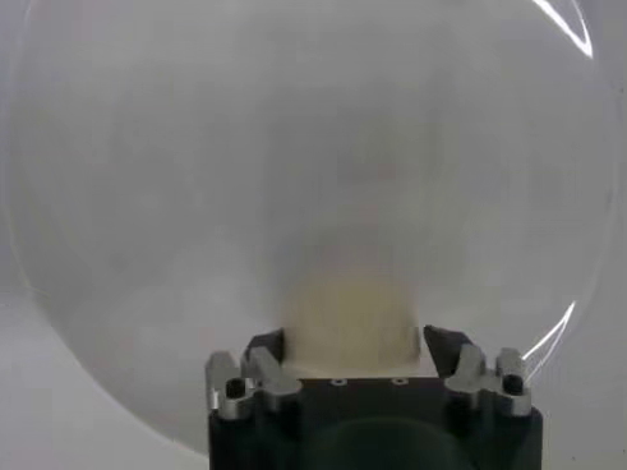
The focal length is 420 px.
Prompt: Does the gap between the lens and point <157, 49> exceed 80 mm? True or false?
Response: True

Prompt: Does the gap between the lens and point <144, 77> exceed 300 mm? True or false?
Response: False

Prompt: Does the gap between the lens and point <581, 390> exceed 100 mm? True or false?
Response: True

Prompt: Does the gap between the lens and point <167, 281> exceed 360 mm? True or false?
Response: False

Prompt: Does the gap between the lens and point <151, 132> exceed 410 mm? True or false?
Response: False

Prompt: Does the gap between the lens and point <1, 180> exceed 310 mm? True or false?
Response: False

